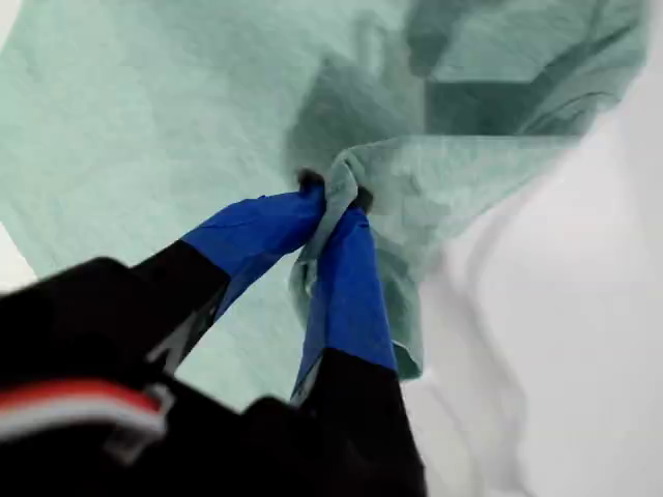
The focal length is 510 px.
Operator: Give the depth of the surface at (566, 245) relative to the camera.
Robot: That's 8.9 inches.
Operator: Estimate how far from the lens the surface at (643, 466) is.
Robot: Estimated at 9.6 inches.
Operator: What's the camera depth reading for the surface at (503, 465)?
Robot: It's 11.0 inches away.
Operator: Camera-to-surface at (582, 343) range?
Robot: It's roughly 9.3 inches from the lens.
Operator: What's the camera depth reading for the surface at (532, 380)?
Robot: 9.9 inches or so.
